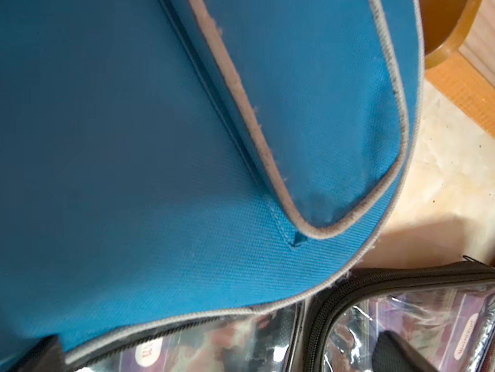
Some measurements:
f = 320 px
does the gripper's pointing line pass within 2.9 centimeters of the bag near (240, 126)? no
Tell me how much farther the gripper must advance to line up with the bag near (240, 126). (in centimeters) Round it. 4
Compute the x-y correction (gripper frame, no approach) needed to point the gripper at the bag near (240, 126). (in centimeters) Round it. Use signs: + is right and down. [1, -5]
